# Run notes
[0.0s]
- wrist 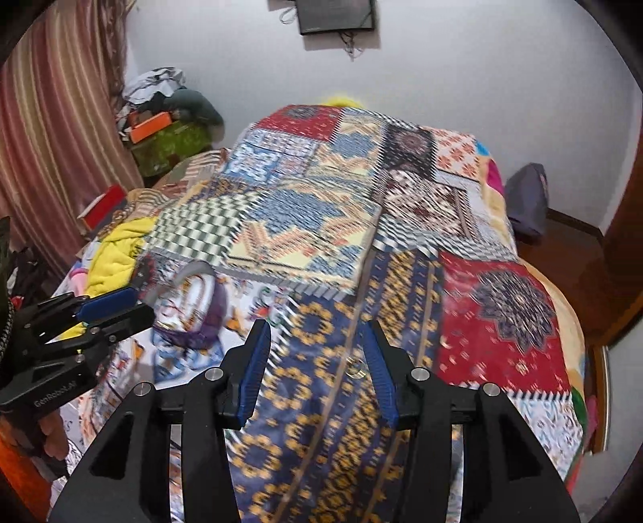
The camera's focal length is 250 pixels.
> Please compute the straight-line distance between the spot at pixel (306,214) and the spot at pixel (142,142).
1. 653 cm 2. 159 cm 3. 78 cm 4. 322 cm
2. 159 cm
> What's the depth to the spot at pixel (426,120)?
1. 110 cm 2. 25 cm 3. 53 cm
1. 110 cm
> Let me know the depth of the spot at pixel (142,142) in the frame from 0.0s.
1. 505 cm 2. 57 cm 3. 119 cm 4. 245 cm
3. 119 cm
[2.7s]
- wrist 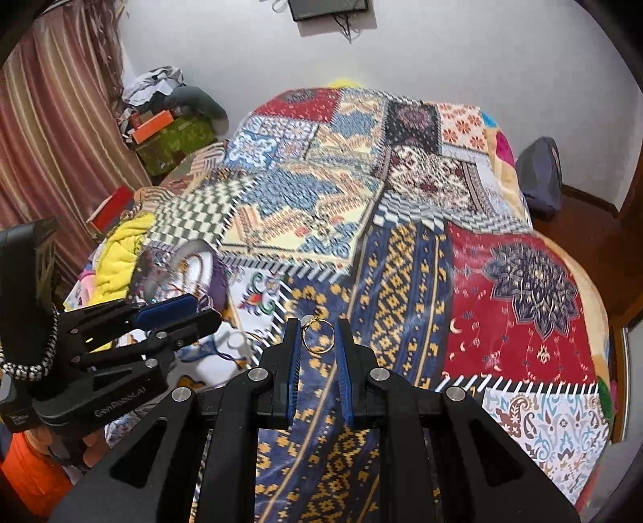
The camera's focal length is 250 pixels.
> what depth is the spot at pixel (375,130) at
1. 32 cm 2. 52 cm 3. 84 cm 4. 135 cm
2. 52 cm
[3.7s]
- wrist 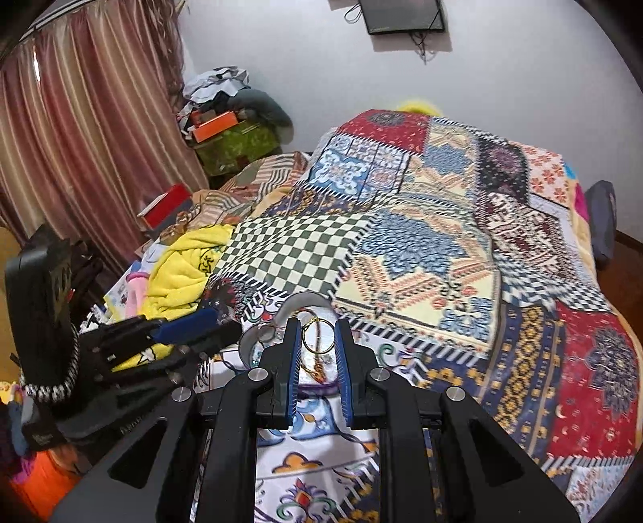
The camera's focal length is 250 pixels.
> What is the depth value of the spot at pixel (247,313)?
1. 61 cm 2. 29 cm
2. 29 cm
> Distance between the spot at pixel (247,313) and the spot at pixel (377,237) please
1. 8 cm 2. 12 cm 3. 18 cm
3. 18 cm
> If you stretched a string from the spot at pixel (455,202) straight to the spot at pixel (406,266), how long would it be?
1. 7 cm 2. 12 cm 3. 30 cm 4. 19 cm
3. 30 cm
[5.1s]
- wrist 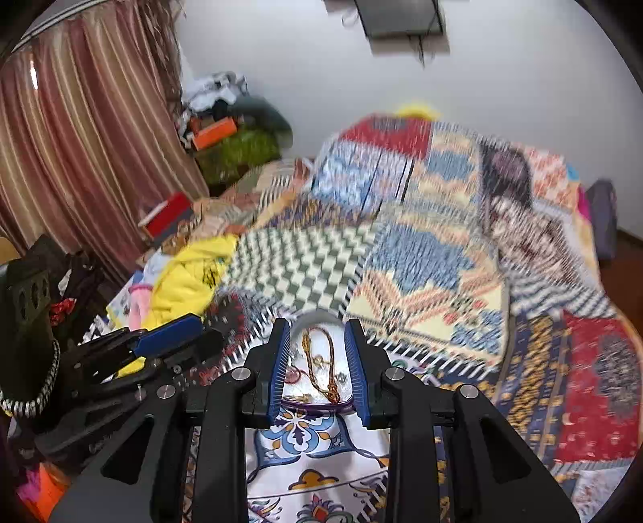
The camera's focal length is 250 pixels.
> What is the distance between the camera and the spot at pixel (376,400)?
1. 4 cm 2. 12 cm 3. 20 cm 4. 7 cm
4. 7 cm
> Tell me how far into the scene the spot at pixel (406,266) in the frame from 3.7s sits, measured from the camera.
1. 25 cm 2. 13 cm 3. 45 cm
1. 25 cm
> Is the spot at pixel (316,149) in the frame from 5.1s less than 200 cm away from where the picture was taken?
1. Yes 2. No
1. Yes
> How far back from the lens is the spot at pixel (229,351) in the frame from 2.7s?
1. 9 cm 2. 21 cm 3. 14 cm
2. 21 cm
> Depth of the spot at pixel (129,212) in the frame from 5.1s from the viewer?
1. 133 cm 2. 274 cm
1. 133 cm
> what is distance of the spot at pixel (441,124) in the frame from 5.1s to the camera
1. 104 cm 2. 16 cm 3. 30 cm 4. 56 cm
4. 56 cm
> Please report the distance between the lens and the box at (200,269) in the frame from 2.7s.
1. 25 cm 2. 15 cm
1. 25 cm
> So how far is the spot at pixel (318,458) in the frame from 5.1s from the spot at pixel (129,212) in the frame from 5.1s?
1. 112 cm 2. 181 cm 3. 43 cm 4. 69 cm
2. 181 cm
